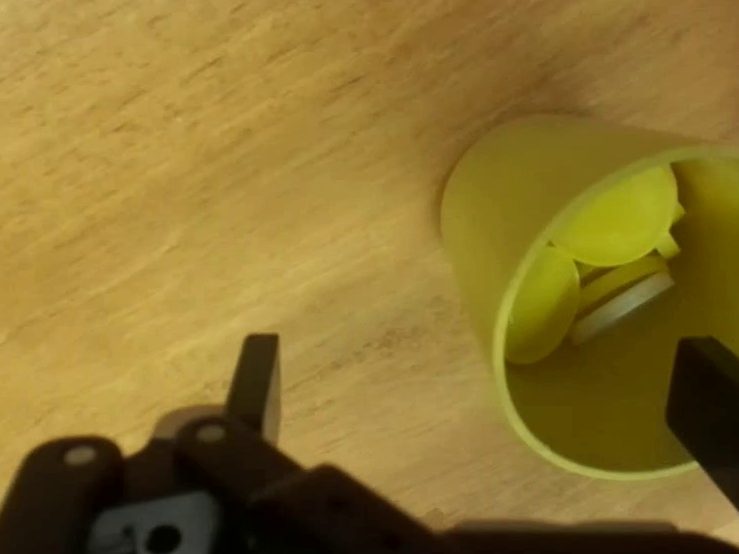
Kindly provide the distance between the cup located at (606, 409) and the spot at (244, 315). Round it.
Approximately 4 inches.

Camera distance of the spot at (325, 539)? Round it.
The depth is 3 inches.

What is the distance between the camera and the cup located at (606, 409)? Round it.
Estimated at 7 inches.

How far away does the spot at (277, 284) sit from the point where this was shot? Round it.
About 9 inches.

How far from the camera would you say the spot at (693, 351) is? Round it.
Roughly 6 inches.

